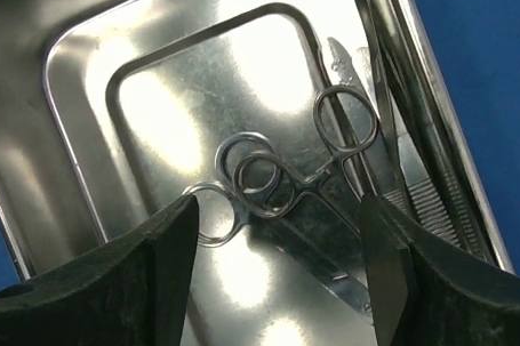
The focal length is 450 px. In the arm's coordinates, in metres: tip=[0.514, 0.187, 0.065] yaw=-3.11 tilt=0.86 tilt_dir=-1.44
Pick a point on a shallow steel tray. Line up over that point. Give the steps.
Shallow steel tray: pixel (97, 63)
Spot straight below the gripper: (291, 189)
Offset right in the picture ≈ -0.084 m
Offset up in the picture ≈ 0.054 m
Picture right, in the arm's axes = (cos(yaw), sin(yaw)) = (cos(-3.11), sin(-3.11)) = (-1.000, -0.032)
Picture up, in the arm's axes = (-sin(yaw), cos(yaw)) = (0.032, -1.000)
Move = offset right × picture right + offset up × picture up = -0.084 × (-1.000, -0.032) + 0.054 × (0.032, -1.000) = (0.086, -0.051) m
Target = tip + move = (0.514, 0.187) + (0.086, -0.051) = (0.600, 0.136) m
Distance to move = √(0.086² + (-0.051)²) = 0.100 m
Lined up before the move (within 0.02 m)? 0.100 ≥ 0.02, so no
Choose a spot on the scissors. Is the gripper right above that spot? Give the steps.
Scissors: pixel (303, 186)
Spot straight below the gripper: (291, 189)
Offset right in the picture ≈ 0.005 m
Offset up in the picture ≈ 0.002 m
Picture right, in the arm's axes = (cos(yaw), sin(yaw)) = (cos(-3.11), sin(-3.11)) = (-1.000, -0.032)
Picture up, in the arm's axes = (-sin(yaw), cos(yaw)) = (0.032, -1.000)
Move = offset right × picture right + offset up × picture up = 0.005 × (-1.000, -0.032) + 0.002 × (0.032, -1.000) = (-0.005, -0.002) m
Target = tip + move = (0.514, 0.187) + (-0.005, -0.002) = (0.509, 0.185) m
Distance to move = √((-0.005)² + (-0.002)²) = 0.005 m
Lined up (within 0.02 m)? 0.005 < 0.02, so yes
